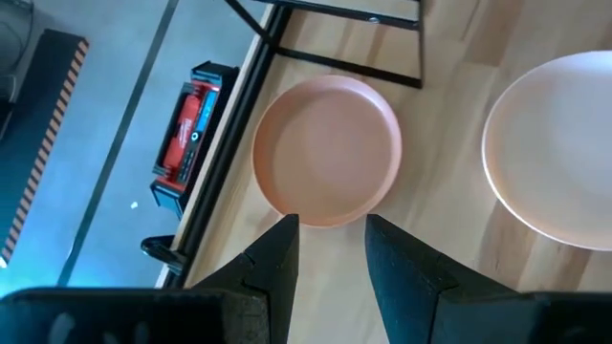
Question: For a 400 mm opening, is the terracotta plate at x=328, y=142 narrow enough? Write 1 for yes and 0 for no.
Answer: 1

Question: How far back from the lens is the terracotta plate at x=328, y=142 in mm? No need to be exact. Use a full sentence.
Answer: Along the camera's viewing axis, the terracotta plate at x=328, y=142 is 391 mm out.

